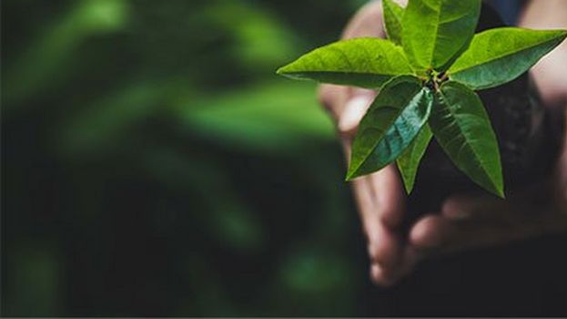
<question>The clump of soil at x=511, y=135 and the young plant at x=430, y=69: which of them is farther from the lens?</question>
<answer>The clump of soil, it's more distant.</answer>
